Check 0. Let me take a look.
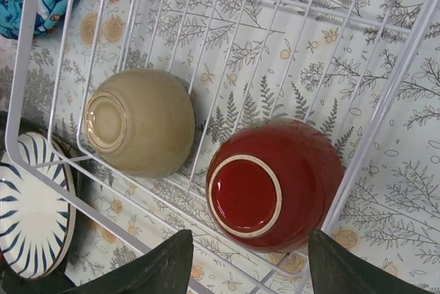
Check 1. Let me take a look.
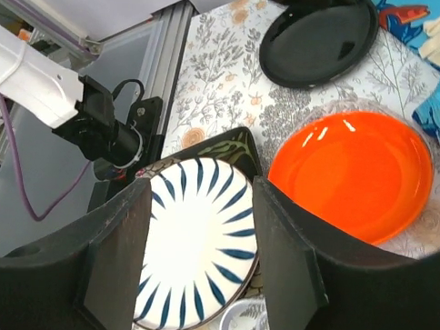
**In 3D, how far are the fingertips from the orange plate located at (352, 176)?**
roughly 24.8cm

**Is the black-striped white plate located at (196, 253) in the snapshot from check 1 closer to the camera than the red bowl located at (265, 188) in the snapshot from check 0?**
no

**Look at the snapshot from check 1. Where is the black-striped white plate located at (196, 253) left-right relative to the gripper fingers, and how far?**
left by 0.9cm

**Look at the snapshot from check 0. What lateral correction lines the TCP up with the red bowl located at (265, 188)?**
right by 1.0cm

